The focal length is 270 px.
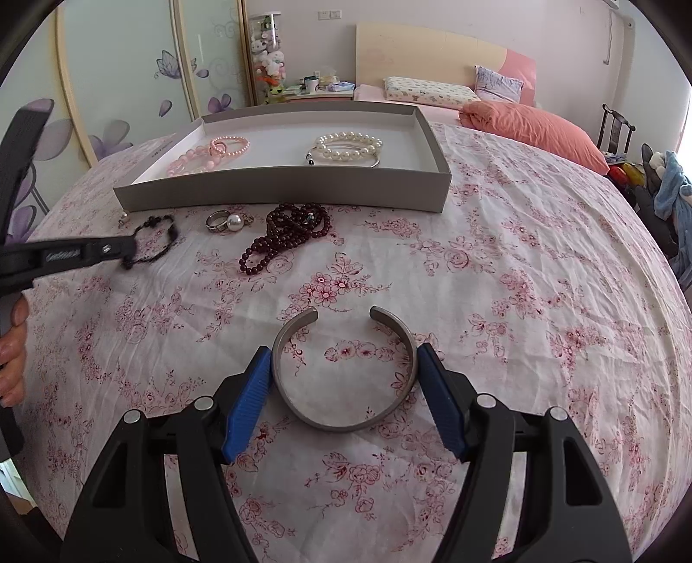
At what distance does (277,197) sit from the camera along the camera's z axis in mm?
193

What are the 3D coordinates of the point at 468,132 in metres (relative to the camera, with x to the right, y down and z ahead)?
(0.182, -0.219, 0.320)

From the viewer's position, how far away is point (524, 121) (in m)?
0.77

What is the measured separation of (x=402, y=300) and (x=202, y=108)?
5.761ft

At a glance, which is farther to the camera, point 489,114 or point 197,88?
point 197,88

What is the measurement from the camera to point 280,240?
16.6 centimetres

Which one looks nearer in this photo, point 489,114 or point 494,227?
point 494,227

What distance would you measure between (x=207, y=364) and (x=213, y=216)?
123 millimetres

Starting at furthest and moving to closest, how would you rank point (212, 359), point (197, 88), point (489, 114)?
point (197, 88) > point (489, 114) > point (212, 359)

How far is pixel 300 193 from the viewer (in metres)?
0.19

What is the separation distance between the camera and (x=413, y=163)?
23.8 centimetres

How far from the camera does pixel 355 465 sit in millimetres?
91

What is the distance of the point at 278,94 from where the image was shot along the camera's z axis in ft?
5.36

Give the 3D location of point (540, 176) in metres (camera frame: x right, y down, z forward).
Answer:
(0.244, -0.131, 0.250)

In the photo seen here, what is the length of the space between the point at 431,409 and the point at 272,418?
0.07m

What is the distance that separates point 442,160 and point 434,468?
0.20m

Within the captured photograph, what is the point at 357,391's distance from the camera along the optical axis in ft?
0.37
